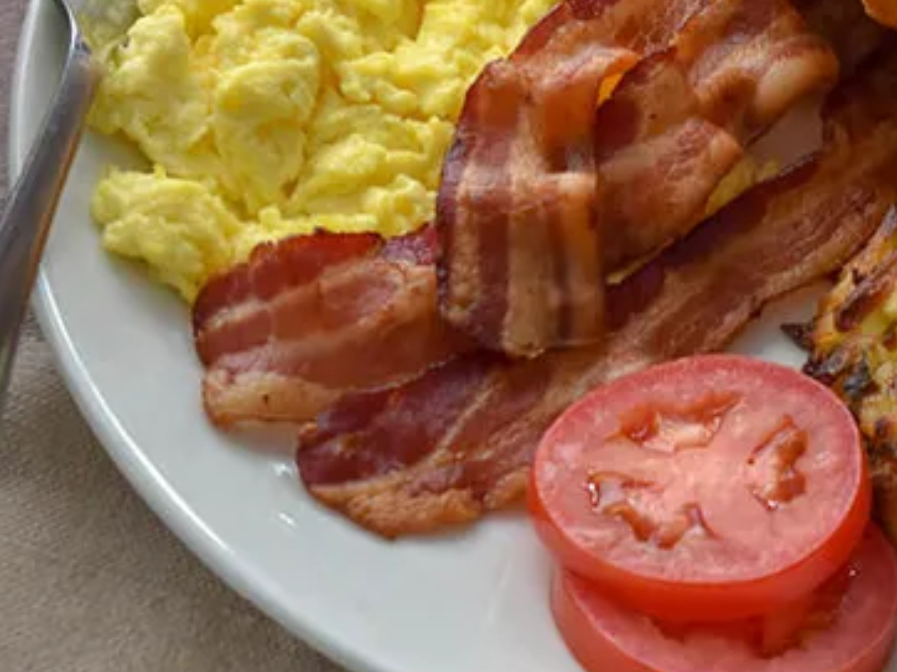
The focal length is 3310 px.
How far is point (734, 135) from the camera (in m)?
0.658
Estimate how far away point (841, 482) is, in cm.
58.0
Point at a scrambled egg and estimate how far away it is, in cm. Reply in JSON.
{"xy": [345, 8], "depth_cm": 67.2}
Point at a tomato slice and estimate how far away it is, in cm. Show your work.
Pixel: (744, 648)
Endpoints: (578, 660), (895, 636)
Span in the image = sqrt((895 - 578)**2 + (660 - 636)**2) = 318 px
Physical span ~ 5.5 cm
Distance from the camera = focal length * physical span / span in the image = 3310 * 5.5 / 318 = 57.2 cm
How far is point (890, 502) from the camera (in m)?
0.588
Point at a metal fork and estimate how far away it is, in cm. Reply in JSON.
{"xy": [8, 266], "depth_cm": 59.7}
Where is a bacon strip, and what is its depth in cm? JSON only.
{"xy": [662, 301], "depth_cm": 63.5}
